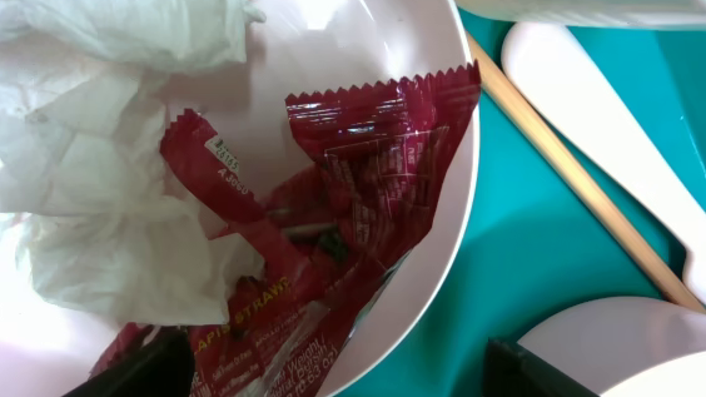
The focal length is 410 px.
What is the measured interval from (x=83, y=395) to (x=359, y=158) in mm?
70

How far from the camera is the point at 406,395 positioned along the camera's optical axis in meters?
0.17

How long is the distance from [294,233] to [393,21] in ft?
0.21

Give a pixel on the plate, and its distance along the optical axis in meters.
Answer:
(439, 56), 0.109 meters

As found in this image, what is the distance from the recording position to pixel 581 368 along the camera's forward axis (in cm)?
12.4

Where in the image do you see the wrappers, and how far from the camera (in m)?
(357, 195), 0.101 m

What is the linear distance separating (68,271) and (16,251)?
21mm

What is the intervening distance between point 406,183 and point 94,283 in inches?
3.67

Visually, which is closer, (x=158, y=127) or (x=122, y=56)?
(x=122, y=56)

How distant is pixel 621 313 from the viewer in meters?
0.14

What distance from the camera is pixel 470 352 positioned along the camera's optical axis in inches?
6.37

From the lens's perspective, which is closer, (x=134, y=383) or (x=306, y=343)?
(x=134, y=383)

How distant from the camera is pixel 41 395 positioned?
13.0cm

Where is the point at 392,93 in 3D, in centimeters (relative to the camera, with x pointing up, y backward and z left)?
(2.4, -9.2, -0.9)

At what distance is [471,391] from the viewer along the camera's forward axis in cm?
16.8

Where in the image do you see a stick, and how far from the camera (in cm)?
(576, 180), 13.8 cm

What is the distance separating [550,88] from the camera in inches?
4.91

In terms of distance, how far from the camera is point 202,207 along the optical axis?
0.374 ft

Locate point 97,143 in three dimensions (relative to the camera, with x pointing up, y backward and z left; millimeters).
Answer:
(14, -100, 64)

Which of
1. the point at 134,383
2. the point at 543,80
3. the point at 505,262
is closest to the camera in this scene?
the point at 134,383
